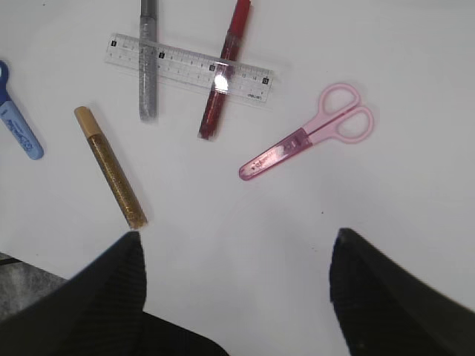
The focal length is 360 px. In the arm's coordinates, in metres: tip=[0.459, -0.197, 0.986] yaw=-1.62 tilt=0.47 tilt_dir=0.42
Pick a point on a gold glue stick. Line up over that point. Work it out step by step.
Gold glue stick: at (119, 185)
Spot straight below the gripper: (283, 189)
Offset right in the image ≈ -0.150 m
Offset up in the image ≈ 0.005 m
Image right, in the arm's axes = (cos(yaw), sin(yaw)) = (cos(-1.62), sin(-1.62)) = (-0.049, -0.999)
Image up, in the arm's axes = (-sin(yaw), cos(yaw)) = (0.999, -0.049)
Move = offset right * image right + offset up * image up = -0.150 * (-0.049, -0.999) + 0.005 * (0.999, -0.049) = (0.012, 0.150) m
Goal = tip + move = (0.459, -0.197) + (0.012, 0.150) = (0.471, -0.047) m
Distance to move = sqrt(0.012^2 + 0.150^2) = 0.150 m
Lined up before the move (within 0.02 m)? 0.150 >= 0.02, so no
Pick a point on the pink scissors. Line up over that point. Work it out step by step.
Pink scissors: at (322, 127)
Spot straight below the gripper: (283, 189)
Offset right in the image ≈ 0.033 m
Offset up in the image ≈ 0.054 m
Image right, in the arm's axes = (cos(yaw), sin(yaw)) = (cos(-1.62), sin(-1.62)) = (-0.049, -0.999)
Image up, in the arm's axes = (-sin(yaw), cos(yaw)) = (0.999, -0.049)
Move = offset right * image right + offset up * image up = 0.033 * (-0.049, -0.999) + 0.054 * (0.999, -0.049) = (0.052, -0.036) m
Goal = tip + move = (0.459, -0.197) + (0.052, -0.036) = (0.511, -0.233) m
Distance to move = sqrt(0.052^2 + (-0.036)^2) = 0.063 m
Lined up before the move (within 0.02 m)? 0.063 >= 0.02, so no
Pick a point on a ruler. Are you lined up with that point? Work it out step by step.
Ruler: at (180, 66)
Spot straight below the gripper: (283, 189)
Offset right in the image ≈ -0.092 m
Offset up in the image ≈ 0.112 m
Image right, in the arm's axes = (cos(yaw), sin(yaw)) = (cos(-1.62), sin(-1.62)) = (-0.049, -0.999)
Image up, in the arm's axes = (-sin(yaw), cos(yaw)) = (0.999, -0.049)
Move = offset right * image right + offset up * image up = -0.092 * (-0.049, -0.999) + 0.112 * (0.999, -0.049) = (0.116, 0.086) m
Goal = tip + move = (0.459, -0.197) + (0.116, 0.086) = (0.575, -0.111) m
Distance to move = sqrt(0.116^2 + 0.086^2) = 0.144 m
Lined up (within 0.02 m)? 0.144 >= 0.02, so no
